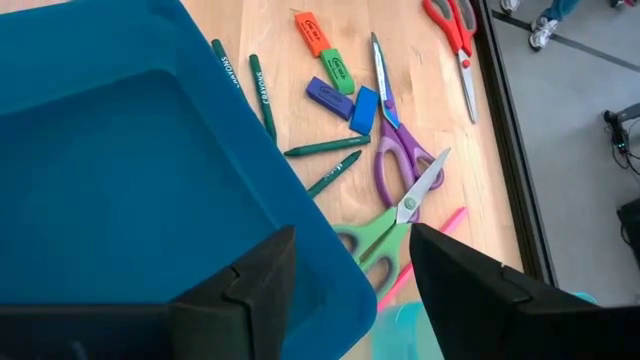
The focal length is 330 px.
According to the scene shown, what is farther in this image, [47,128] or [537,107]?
[537,107]

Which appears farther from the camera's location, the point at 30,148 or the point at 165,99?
the point at 165,99

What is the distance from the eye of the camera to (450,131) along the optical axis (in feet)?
1.166

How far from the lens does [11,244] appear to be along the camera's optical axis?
19.0 centimetres

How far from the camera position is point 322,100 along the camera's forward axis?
29.9 centimetres

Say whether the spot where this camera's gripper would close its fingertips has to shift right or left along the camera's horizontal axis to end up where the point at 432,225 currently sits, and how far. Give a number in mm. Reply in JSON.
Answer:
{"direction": "right", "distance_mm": 95}

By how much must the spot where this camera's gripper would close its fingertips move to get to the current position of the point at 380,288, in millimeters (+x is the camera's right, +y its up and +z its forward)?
(38, -69, 155)

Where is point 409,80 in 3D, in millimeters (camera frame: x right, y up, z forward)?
(97, 112, 357)

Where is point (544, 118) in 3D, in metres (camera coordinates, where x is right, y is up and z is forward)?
(1.303, 0.368, 1.874)

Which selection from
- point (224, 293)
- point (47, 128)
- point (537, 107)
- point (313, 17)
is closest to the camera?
point (224, 293)

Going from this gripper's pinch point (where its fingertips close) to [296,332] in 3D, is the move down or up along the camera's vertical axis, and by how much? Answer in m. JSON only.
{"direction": "down", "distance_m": 0.090}

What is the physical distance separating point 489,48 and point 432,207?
23.7 centimetres

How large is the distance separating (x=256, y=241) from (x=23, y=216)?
0.471ft

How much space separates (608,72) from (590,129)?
688mm

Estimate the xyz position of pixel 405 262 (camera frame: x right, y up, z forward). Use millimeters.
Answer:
(74, -71, 283)

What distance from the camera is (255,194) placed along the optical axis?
0.827ft

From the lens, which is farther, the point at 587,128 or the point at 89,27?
the point at 587,128

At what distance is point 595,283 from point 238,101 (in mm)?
2047

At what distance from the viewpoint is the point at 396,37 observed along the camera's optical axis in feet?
1.222

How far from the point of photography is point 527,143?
1741 mm

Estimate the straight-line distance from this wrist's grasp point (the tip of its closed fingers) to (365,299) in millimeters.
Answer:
100

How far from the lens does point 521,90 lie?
1881 millimetres

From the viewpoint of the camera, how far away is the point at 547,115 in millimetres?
1890

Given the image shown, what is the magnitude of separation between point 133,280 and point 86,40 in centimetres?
15.9

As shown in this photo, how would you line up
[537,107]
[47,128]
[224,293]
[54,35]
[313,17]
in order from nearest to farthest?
[224,293] → [54,35] → [47,128] → [313,17] → [537,107]

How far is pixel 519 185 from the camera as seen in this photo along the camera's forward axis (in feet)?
1.145

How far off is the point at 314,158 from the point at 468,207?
17.0 centimetres
